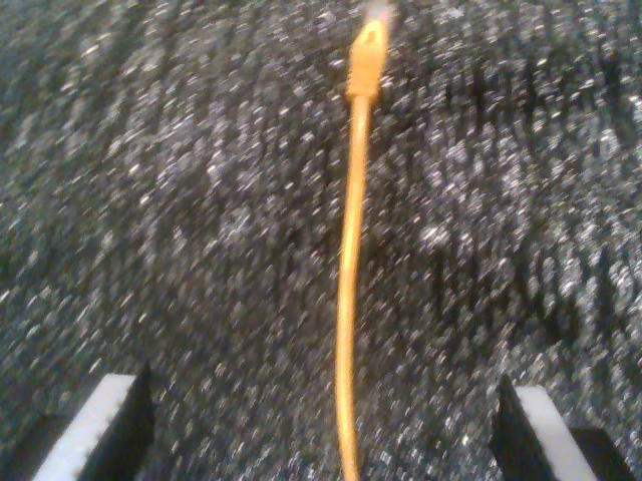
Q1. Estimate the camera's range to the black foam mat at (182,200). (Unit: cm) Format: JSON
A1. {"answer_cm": 24.1}

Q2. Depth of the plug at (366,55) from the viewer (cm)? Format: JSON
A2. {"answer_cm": 21.8}

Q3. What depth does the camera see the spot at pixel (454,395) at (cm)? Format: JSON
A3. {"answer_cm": 23.8}

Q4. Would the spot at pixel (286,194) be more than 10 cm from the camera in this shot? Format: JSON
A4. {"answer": true}

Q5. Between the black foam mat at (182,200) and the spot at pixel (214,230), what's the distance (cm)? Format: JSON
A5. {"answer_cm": 1.7}

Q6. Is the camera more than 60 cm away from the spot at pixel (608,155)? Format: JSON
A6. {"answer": false}

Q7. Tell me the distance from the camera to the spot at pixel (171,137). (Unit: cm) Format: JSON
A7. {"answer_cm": 24.1}

